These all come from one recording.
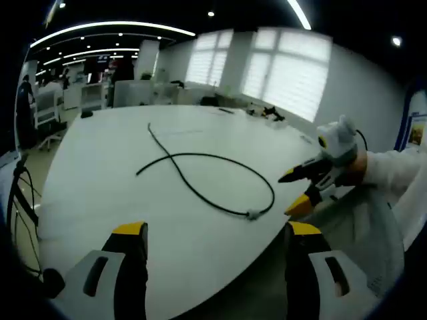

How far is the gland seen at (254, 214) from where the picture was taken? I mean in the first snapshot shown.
about 307 mm
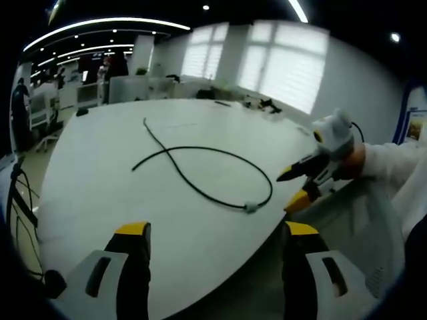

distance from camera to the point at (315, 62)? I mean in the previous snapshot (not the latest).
about 1453 mm
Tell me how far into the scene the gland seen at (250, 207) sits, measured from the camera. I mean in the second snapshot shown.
about 308 mm
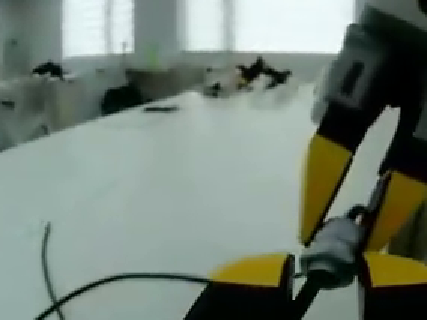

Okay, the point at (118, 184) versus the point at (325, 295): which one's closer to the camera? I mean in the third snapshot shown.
the point at (325, 295)
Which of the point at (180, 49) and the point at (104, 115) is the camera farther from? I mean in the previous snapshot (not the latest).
the point at (180, 49)
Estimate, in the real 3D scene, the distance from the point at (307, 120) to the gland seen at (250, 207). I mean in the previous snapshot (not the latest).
about 2295 mm
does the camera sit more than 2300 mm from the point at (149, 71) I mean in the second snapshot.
yep
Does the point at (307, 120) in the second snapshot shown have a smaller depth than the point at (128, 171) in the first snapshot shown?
nope
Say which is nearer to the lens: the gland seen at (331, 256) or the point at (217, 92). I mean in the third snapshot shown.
the gland seen at (331, 256)
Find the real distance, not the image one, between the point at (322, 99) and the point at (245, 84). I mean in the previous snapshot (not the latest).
about 1531 mm
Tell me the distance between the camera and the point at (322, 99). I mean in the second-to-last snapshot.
about 1605 mm
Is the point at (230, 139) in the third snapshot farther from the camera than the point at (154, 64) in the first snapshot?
nope
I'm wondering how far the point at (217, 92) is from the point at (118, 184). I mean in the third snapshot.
about 1051 mm
